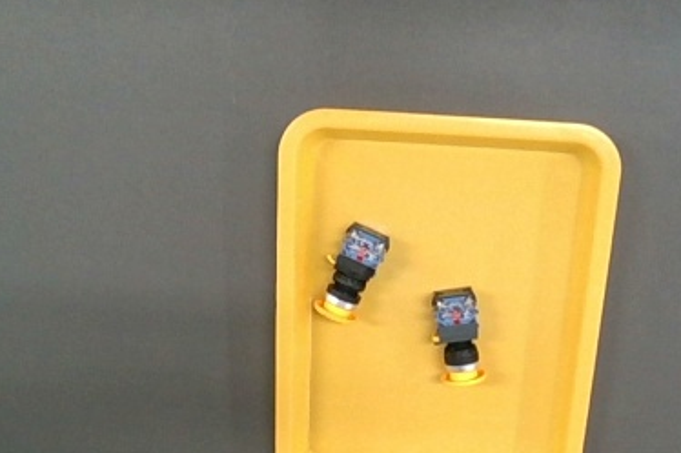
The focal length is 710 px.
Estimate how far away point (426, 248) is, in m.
0.592
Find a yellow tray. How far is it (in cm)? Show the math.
Location: (498, 208)
Opposite edges: (277, 300), (599, 320)
Span in pixels = √((599 − 277)² + (320 − 300)²) = 323 px
Actual span ≈ 26.4 cm
Distance from the camera = focal length × actual span ÷ span in pixels = 710 × 26.4 ÷ 323 = 58.0 cm
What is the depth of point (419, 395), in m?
0.628
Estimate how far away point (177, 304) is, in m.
0.619
